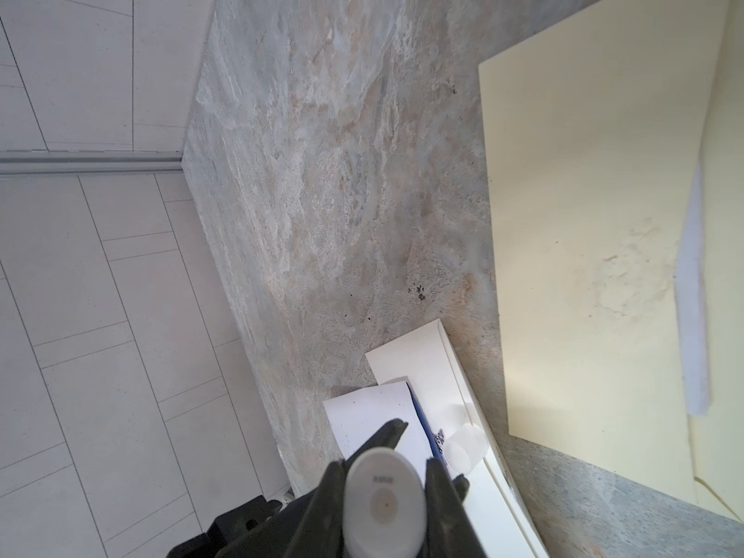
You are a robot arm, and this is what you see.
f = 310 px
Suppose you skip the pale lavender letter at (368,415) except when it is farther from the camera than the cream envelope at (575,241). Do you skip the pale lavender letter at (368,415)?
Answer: No.
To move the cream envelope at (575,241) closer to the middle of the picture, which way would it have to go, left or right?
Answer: Left.
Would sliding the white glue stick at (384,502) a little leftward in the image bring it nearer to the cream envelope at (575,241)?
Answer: No.
